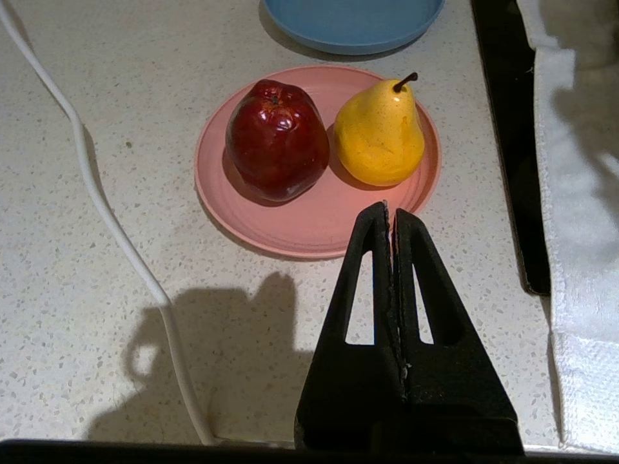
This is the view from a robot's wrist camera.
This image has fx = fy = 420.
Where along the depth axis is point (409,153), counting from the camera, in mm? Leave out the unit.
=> 296
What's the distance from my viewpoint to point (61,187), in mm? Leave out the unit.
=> 350
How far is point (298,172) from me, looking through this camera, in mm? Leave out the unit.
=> 286
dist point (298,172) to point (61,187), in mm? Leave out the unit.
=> 200
